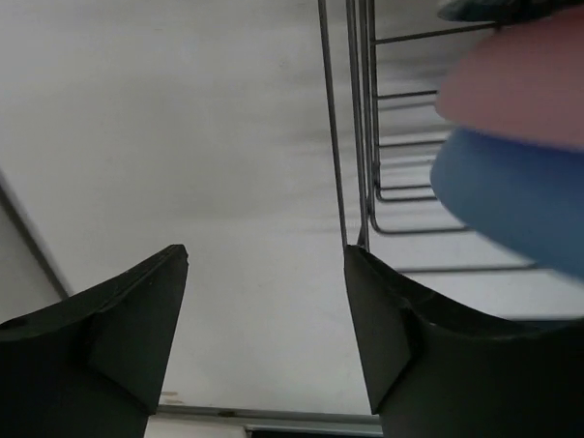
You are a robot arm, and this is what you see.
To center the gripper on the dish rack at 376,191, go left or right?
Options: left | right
right
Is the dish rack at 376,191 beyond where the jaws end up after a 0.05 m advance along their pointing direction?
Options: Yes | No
Yes
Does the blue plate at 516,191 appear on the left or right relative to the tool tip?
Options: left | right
right
